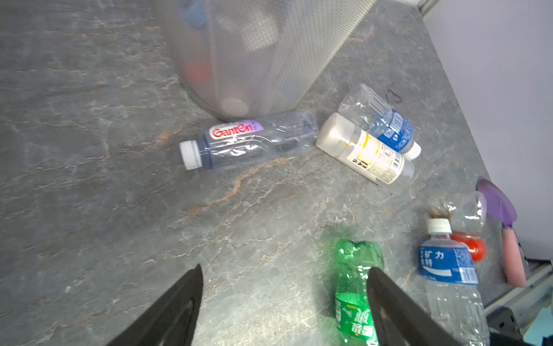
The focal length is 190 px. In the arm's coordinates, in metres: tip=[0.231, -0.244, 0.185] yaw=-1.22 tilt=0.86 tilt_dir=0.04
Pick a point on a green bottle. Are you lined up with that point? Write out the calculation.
Green bottle: at (358, 256)
Where the gripper would land, going straight down: (232, 259)
Offset right in the picture ≈ 0.154 m
Offset up in the picture ≈ 0.001 m
Picture right, in the arm's axes = (cos(yaw), sin(yaw)) = (cos(-1.22), sin(-1.22)) = (0.344, -0.939)
Picture up, in the arm's axes = (-sin(yaw), cos(yaw)) = (0.939, 0.344)
Move = offset right × picture right + offset up × picture up = 0.154 × (0.344, -0.939) + 0.001 × (0.939, 0.344) = (0.054, -0.144) m
Goal = tip + move = (0.231, -0.244) + (0.054, -0.144) = (0.285, -0.388) m
Length of the move = √(0.054² + (-0.144)²) = 0.154 m
Lined up (within 0.02 m)? 0.154 ≥ 0.02, so no
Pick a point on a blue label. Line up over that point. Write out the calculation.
Blue label: at (448, 264)
Where the gripper would land, going straight down: (232, 259)
Offset right in the picture ≈ 0.305 m
Offset up in the picture ≈ -0.013 m
Picture right, in the arm's axes = (cos(yaw), sin(yaw)) = (cos(-1.22), sin(-1.22)) = (0.344, -0.939)
Picture up, in the arm's axes = (-sin(yaw), cos(yaw)) = (0.939, 0.344)
Move = offset right × picture right + offset up × picture up = 0.305 × (0.344, -0.939) + (-0.013) × (0.939, 0.344) = (0.093, -0.291) m
Goal = tip + move = (0.231, -0.244) + (0.093, -0.291) = (0.324, -0.535) m
Length of the move = √(0.093² + (-0.291)²) = 0.305 m
Lined up before the move (within 0.02 m)? 0.305 ≥ 0.02, so no
